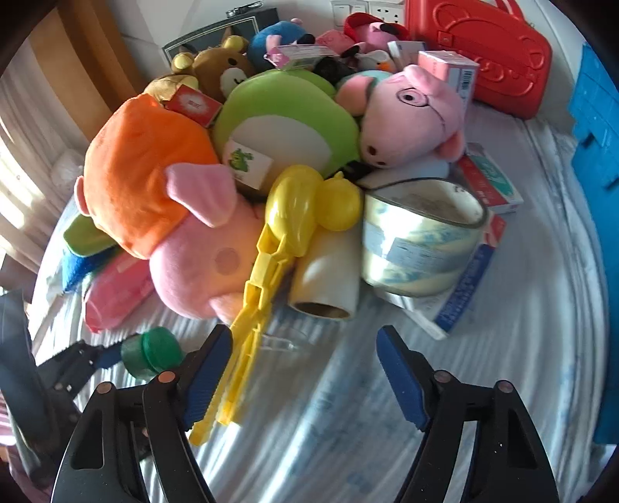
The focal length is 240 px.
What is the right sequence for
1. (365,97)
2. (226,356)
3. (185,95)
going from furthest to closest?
1. (365,97)
2. (185,95)
3. (226,356)

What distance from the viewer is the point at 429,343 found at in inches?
5.94

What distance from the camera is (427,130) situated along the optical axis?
143mm

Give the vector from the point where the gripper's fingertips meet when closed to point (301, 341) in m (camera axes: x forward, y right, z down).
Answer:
(0.036, -0.004, 0.020)

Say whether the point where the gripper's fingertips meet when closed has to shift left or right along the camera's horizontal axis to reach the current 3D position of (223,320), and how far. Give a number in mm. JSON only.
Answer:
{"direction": "left", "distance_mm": 56}

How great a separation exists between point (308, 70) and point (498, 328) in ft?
1.035

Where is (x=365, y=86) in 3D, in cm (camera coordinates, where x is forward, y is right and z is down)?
(17.4, 5.6, -16.8)

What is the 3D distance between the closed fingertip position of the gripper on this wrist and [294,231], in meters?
0.055

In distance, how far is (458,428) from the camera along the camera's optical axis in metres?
0.043

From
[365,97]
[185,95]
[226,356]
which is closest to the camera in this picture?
[226,356]

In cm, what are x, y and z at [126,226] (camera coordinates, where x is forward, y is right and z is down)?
(11.9, -11.5, -2.3)

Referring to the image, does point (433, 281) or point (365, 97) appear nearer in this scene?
point (433, 281)

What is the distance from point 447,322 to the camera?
139 mm

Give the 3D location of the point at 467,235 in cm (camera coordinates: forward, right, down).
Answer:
(9.3, 7.6, -1.3)

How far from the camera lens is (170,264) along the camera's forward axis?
13.1 cm

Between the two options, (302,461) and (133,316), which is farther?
(133,316)

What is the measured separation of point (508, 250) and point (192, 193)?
0.868 feet

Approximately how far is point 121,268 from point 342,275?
0.703 feet

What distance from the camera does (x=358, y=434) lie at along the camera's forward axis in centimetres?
13.1

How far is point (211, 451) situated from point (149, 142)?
224 millimetres

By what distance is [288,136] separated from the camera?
0.134 meters

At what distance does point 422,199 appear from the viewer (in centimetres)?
15.6

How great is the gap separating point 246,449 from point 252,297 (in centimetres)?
12.1

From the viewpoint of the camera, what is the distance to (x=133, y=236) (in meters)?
0.124

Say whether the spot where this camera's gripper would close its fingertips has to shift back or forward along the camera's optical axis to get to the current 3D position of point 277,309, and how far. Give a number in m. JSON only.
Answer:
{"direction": "forward", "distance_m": 0.049}

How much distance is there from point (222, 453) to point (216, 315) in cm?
11.5

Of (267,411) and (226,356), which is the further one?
(267,411)
